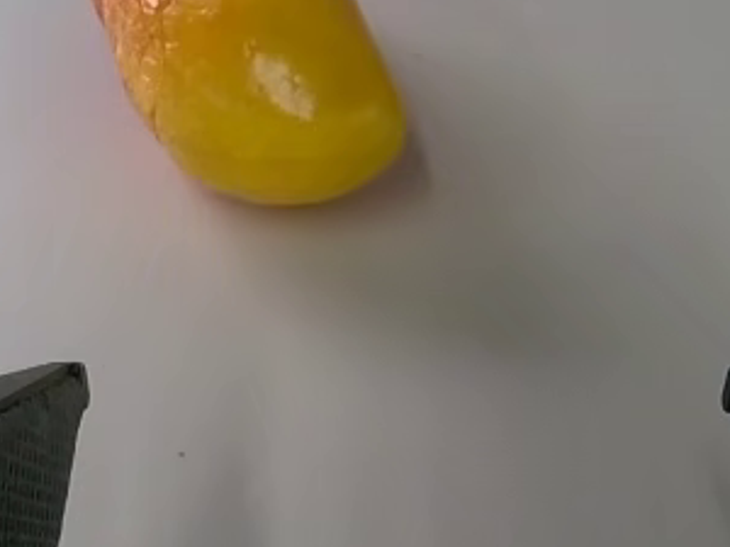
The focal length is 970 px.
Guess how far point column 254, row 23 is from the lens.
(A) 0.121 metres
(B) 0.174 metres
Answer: B
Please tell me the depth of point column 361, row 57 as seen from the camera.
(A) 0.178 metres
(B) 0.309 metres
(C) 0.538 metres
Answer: A
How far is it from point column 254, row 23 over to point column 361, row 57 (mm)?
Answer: 20 millimetres
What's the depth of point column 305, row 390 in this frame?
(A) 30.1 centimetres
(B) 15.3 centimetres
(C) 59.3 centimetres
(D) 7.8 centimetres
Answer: B
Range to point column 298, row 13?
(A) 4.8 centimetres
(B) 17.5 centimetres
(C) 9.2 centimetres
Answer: B
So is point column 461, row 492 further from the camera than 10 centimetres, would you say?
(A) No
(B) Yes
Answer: B
